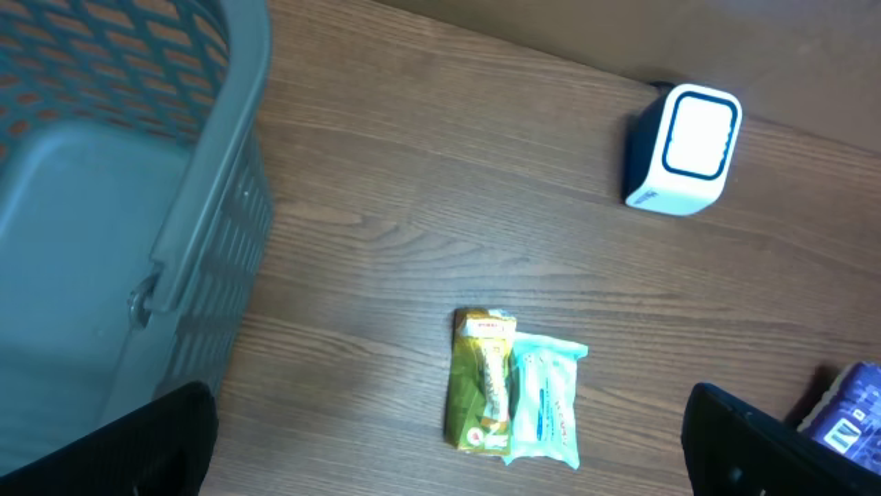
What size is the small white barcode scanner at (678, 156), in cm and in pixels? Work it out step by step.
True span ≈ 13.8 cm
Opposite edges: (666, 213), (694, 85)
Apparent span = sqrt((694 - 666)^2 + (213 - 85)^2) = 131 px
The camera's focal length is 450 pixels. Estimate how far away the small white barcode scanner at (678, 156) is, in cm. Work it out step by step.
Depth = focal length * true span / apparent span = 450 * 13.8 / 131 = 47.4 cm
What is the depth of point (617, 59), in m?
0.53
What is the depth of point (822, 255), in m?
0.55
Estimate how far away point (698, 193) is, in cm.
47.1
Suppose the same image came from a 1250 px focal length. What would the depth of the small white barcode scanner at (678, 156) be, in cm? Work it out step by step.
Depth = focal length * true span / apparent span = 1250 * 13.8 / 131 = 131.7 cm
